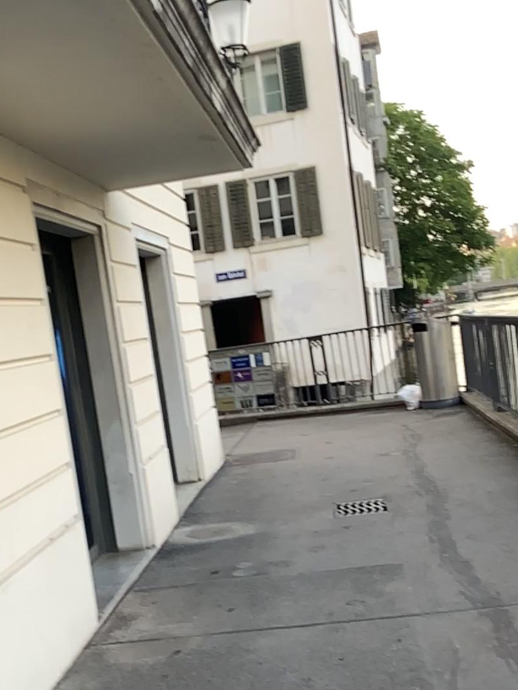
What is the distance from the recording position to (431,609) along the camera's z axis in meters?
4.68

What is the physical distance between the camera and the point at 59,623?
4540 millimetres

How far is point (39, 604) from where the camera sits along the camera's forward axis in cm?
436

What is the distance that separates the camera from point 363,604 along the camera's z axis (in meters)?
4.91

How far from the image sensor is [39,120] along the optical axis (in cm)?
456

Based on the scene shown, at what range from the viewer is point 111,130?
16.5 feet

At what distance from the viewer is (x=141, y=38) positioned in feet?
11.4

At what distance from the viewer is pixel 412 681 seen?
150 inches

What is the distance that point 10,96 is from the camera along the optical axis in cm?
403
